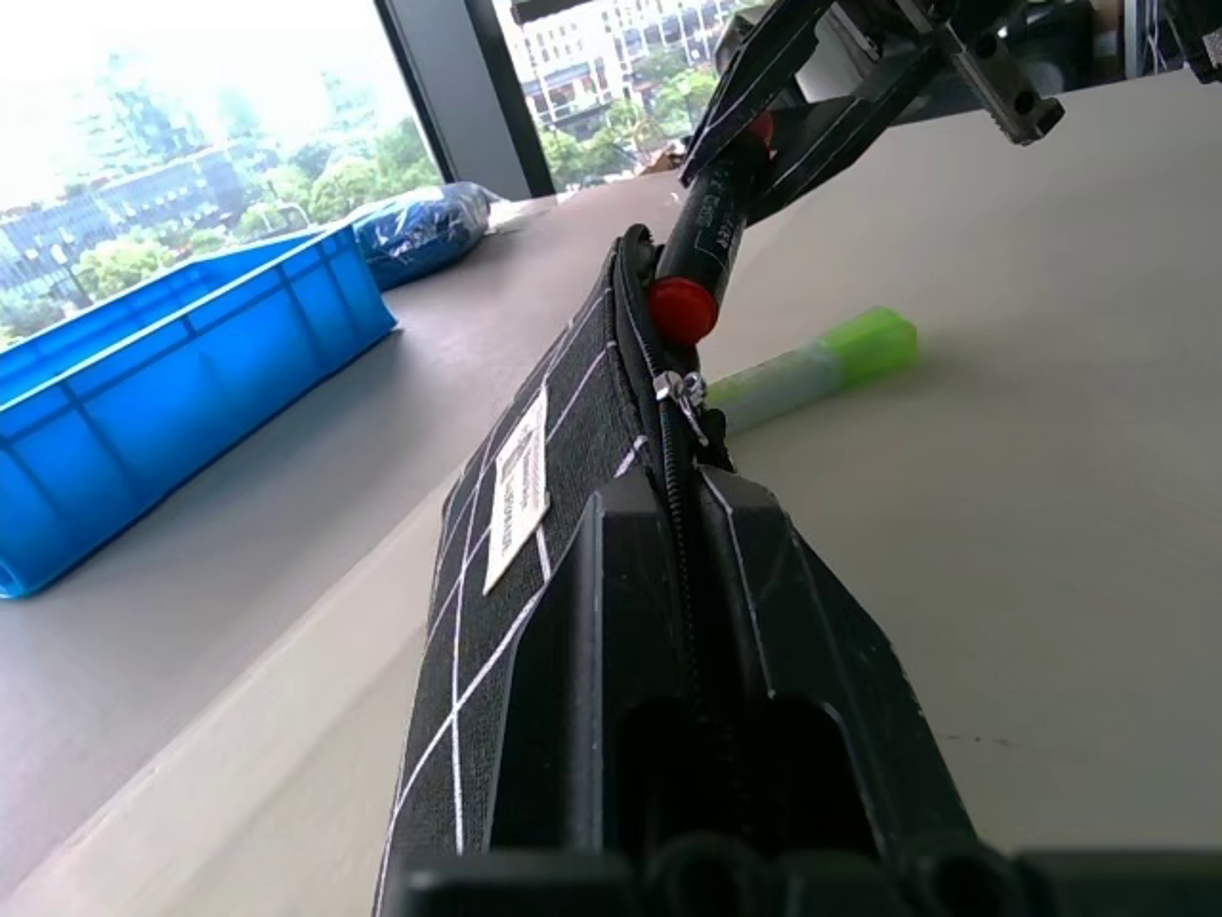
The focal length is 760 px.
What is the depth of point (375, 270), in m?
0.664
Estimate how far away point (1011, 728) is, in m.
0.155
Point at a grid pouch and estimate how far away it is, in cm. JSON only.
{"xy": [552, 503], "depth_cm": 14.5}
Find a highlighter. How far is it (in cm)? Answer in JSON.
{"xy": [820, 363], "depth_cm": 28.0}
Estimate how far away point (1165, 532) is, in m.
0.184
